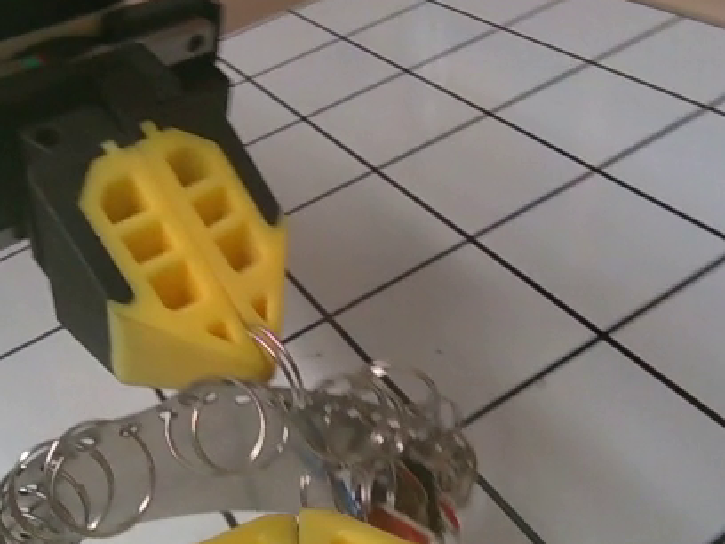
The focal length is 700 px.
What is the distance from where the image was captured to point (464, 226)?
0.436m

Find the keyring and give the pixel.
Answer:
(231, 438)

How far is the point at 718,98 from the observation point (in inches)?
19.84

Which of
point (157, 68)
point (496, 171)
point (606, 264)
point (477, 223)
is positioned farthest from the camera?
point (496, 171)

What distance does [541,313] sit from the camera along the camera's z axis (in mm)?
377

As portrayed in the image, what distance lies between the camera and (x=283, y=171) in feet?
1.662

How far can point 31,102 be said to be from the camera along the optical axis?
0.519 feet

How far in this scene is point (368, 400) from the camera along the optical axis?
181mm

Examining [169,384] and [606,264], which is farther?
[606,264]

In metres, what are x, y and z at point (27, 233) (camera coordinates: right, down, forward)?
(-0.095, -0.011, 0.191)

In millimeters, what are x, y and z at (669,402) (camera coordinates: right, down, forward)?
(136, 59, 328)

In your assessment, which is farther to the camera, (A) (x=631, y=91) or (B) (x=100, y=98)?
(A) (x=631, y=91)

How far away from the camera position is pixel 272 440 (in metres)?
0.161

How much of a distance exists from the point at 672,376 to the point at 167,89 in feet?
0.882

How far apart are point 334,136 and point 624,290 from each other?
24.5 centimetres

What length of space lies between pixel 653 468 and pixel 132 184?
0.249 metres

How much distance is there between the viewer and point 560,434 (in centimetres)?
32.1

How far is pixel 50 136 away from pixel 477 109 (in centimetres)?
41.8
